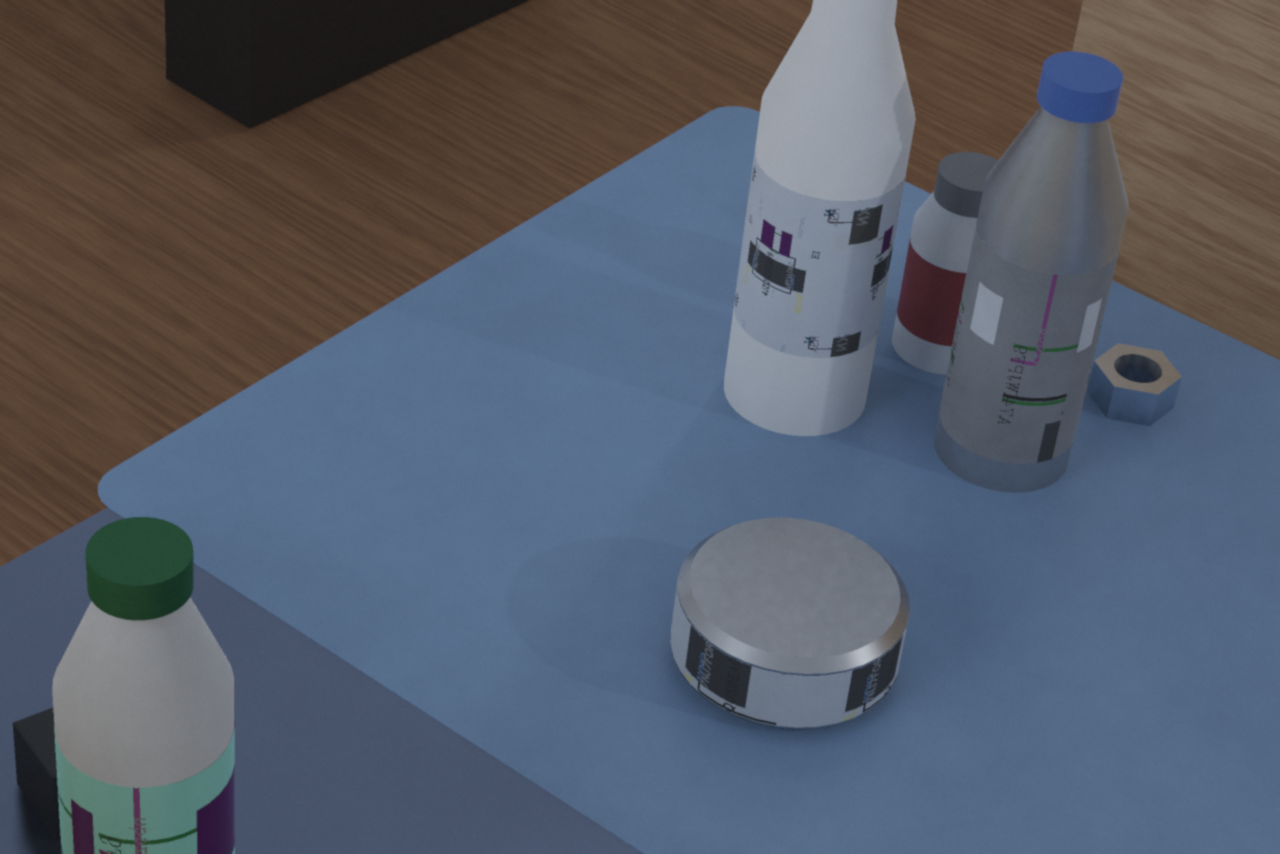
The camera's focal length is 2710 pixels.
Of the can seen at (789, 623) and the nut seen at (1134, 384), the more remote from the camera is the nut.
The real-world distance between the bottle seen at (1037, 286) and the nut seen at (1134, 384) is approximately 5 in.
The bottle seen at (1037, 286) lies at roughly 41 in from the camera.
Of the point at (1149, 9) and the point at (887, 151), the one nearer the lens is the point at (887, 151).
The distance from the camera to the point at (253, 353) is 88 in.
The picture puts the point at (812, 389) at a depth of 43 in.
Measured in 3D, the distance from the point at (321, 48) to the can seen at (789, 623) is 65 in.
